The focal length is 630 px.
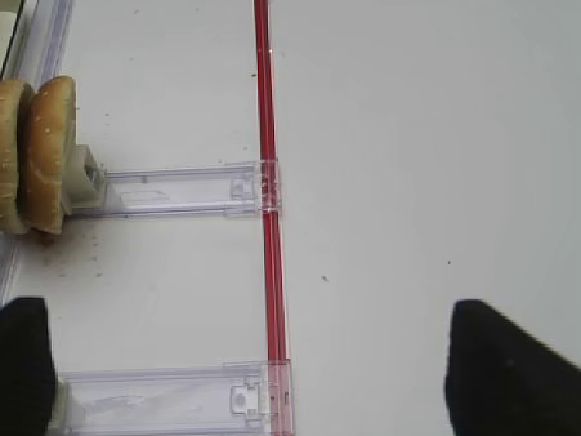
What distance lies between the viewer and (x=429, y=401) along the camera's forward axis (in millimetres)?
340

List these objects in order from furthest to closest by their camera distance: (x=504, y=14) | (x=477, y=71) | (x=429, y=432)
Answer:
(x=504, y=14), (x=477, y=71), (x=429, y=432)

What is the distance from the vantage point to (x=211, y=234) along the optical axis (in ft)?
1.282

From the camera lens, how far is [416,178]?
413mm

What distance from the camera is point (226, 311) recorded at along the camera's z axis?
364 millimetres

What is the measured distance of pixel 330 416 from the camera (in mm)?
335

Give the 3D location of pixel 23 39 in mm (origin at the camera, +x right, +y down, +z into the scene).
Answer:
(-208, -139, 472)

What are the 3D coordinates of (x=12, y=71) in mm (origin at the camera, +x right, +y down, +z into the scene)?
(-206, -108, 450)

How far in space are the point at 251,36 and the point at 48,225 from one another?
8.97 inches

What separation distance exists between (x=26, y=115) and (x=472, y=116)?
290mm

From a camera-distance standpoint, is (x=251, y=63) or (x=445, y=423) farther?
(x=251, y=63)

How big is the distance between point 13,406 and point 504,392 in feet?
0.252

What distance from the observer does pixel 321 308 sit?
365 mm

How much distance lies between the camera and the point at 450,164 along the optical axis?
1.376ft

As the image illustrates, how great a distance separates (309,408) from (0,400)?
0.256 metres

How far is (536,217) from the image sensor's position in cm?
39.9

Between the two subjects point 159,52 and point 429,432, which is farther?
point 159,52

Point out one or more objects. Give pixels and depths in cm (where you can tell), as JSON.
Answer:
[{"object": "white table", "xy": [454, 78], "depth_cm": 46.1}, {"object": "clear holder", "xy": [170, 190]}]
